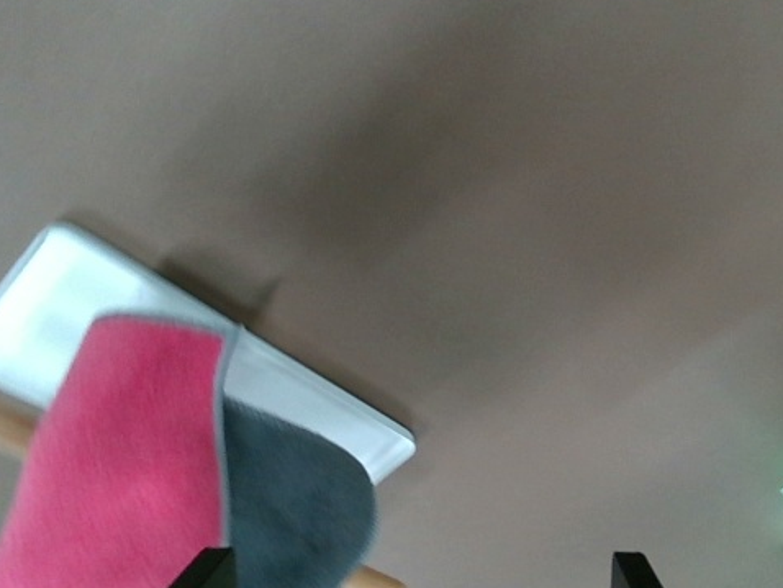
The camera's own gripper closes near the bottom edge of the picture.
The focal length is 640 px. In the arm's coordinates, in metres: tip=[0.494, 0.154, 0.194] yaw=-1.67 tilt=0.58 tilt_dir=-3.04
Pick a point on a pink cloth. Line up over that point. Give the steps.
Pink cloth: at (118, 500)
Going straight down, the gripper lands at: (389, 199)
Gap right in the image ≈ -0.120 m
Gap up in the image ≈ -0.058 m
Image right, in the arm's axes = (cos(yaw), sin(yaw)) = (cos(-1.67), sin(-1.67)) = (-0.099, -0.995)
Image up, in the arm's axes = (-sin(yaw), cos(yaw)) = (0.995, -0.099)
Move = gap right × image right + gap up × image up = -0.120 × (-0.099, -0.995) + (-0.058) × (0.995, -0.099) = (-0.046, 0.125) m
Goal = tip + move = (0.494, 0.154) + (-0.046, 0.125) = (0.448, 0.279) m
Distance to move = √((-0.046)² + 0.125²) = 0.133 m
Lined up before the move (within 0.02 m)? 0.133 ≥ 0.02, so no
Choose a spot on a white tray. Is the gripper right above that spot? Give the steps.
White tray: at (20, 344)
Going straight down, the gripper lands at: (389, 199)
Gap right in the image ≈ -0.208 m
Gap up in the image ≈ -0.065 m
Image right, in the arm's axes = (cos(yaw), sin(yaw)) = (cos(-1.67), sin(-1.67)) = (-0.099, -0.995)
Image up, in the arm's axes = (-sin(yaw), cos(yaw)) = (0.995, -0.099)
Move = gap right × image right + gap up × image up = -0.208 × (-0.099, -0.995) + (-0.065) × (0.995, -0.099) = (-0.044, 0.213) m
Goal = tip + move = (0.494, 0.154) + (-0.044, 0.213) = (0.450, 0.367) m
Distance to move = √((-0.044)² + 0.213²) = 0.217 m
Lined up (within 0.02 m)? 0.217 ≥ 0.02, so no
